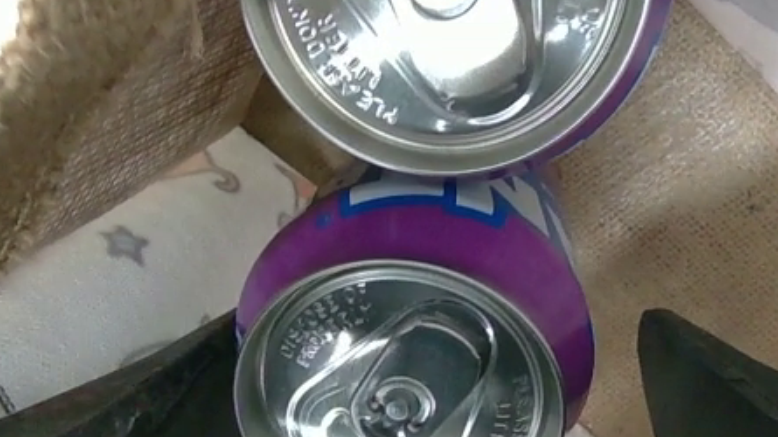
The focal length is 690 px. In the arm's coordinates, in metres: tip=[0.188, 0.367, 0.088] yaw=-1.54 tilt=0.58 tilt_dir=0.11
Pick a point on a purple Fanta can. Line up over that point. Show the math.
Purple Fanta can: pixel (418, 362)
Spot straight below the gripper: (453, 317)
Offset right in the picture ≈ -0.003 m
Offset up in the picture ≈ 0.011 m (measured in the arm's xy plane; from this camera angle, the point appears below the landing spot)
Picture right, in the arm's axes = (cos(yaw), sin(yaw)) = (cos(-1.54), sin(-1.54)) = (0.031, -1.000)
Picture up, in the arm's axes = (-sin(yaw), cos(yaw)) = (1.000, 0.031)
Move = offset right × picture right + offset up × picture up = -0.003 × (0.031, -1.000) + 0.011 × (1.000, 0.031) = (0.011, 0.003) m
Goal = tip + move = (0.188, 0.367) + (0.011, 0.003) = (0.199, 0.370) m
Distance to move = √(0.011² + 0.003²) = 0.011 m
Lined up before the move (within 0.02 m)? 0.011 < 0.02, so yes
